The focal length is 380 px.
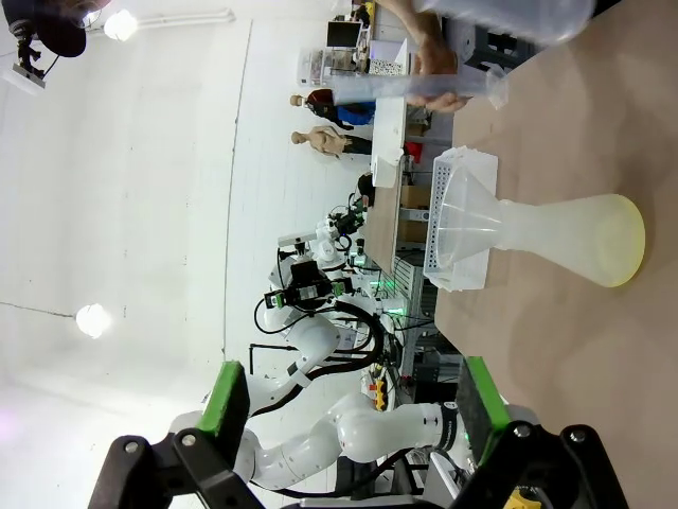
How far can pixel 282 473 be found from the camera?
0.806 m

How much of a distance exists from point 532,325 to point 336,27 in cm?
429.5

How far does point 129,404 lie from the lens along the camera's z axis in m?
3.810

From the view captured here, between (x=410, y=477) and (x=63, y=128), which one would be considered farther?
(x=63, y=128)

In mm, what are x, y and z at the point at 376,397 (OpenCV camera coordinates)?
(183, 750, 2013)

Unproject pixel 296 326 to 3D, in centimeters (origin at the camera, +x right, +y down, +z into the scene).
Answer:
(-9.8, 13.6, 78.2)

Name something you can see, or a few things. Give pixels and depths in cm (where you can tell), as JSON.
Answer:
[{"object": "cylinder", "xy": [412, 87]}, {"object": "flask", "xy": [550, 232], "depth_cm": 32.5}]

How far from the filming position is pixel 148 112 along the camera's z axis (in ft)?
14.208

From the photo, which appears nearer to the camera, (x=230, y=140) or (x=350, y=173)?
(x=230, y=140)

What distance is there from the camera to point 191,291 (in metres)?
4.697

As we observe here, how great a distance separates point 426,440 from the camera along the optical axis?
0.827m

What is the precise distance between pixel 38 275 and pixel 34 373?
4.610ft

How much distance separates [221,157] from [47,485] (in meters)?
4.269

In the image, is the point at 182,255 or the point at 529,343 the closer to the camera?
the point at 529,343

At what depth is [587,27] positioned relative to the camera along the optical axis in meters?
0.381

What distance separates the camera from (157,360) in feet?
15.510

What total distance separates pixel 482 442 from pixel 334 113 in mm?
4460

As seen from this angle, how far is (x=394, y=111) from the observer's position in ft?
6.216
